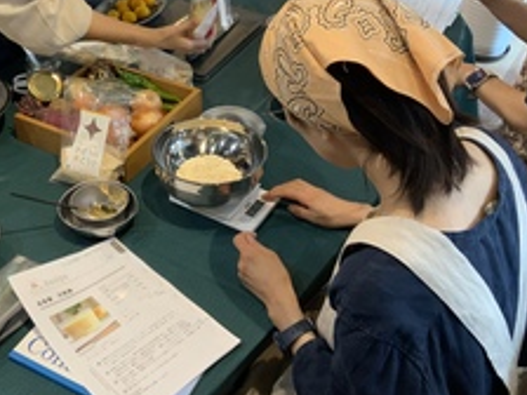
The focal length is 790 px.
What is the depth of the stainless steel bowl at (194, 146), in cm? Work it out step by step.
Edge pixels: (152, 160), (266, 160)
Real span ≈ 19.8 cm
Apparent span = 266 - 152 = 114 px
Distance from the camera = focal length × real span / apparent span = 790 × 19.8 / 114 = 137.2 cm
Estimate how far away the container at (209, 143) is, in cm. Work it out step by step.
Edge pixels: (152, 159), (266, 159)
Real span ≈ 19.8 cm
Apparent span = 266 - 152 = 114 px
Distance from the camera = focal length × real span / apparent span = 790 × 19.8 / 114 = 137.2 cm
